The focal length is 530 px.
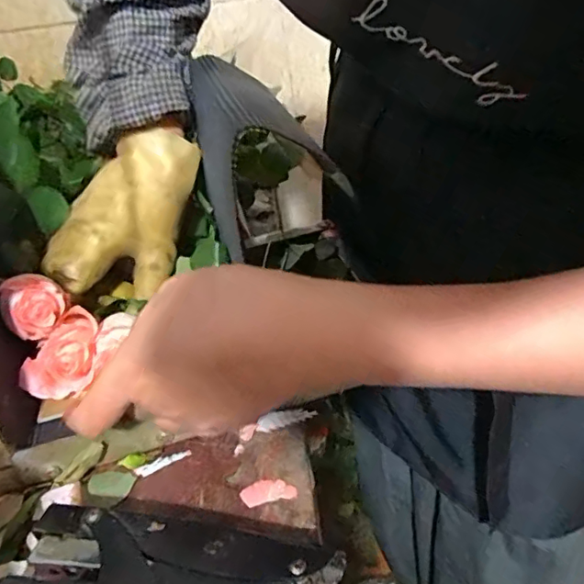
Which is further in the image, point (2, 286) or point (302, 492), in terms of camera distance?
point (2, 286)

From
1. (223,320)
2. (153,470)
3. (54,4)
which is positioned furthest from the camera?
(54,4)

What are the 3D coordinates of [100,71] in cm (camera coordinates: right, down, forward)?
(-13.2, -15.3, 39.8)

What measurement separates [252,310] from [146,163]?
210 mm

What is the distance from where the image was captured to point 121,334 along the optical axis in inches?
13.58

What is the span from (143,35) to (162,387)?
0.272m

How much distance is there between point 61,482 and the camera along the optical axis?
316 millimetres

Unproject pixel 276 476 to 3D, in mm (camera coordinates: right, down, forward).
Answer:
(-8, 107, 304)

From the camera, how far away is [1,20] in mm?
1126

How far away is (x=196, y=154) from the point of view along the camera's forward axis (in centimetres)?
41.8

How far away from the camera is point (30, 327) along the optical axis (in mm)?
324

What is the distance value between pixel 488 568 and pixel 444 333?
448 millimetres

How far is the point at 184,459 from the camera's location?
325mm

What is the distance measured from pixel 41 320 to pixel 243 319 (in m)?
0.155

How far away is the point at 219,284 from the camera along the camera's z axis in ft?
0.804

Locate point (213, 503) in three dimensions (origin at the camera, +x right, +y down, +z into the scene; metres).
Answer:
(-0.043, 0.119, 0.295)

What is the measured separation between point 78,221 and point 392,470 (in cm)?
44.7

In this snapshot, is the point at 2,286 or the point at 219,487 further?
the point at 2,286

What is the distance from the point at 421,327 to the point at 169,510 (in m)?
0.179

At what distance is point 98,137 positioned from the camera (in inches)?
16.10

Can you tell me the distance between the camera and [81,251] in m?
0.378

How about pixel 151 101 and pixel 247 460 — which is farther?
pixel 151 101

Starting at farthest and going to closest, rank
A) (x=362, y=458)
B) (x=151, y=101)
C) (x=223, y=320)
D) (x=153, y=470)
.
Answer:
(x=362, y=458), (x=151, y=101), (x=153, y=470), (x=223, y=320)
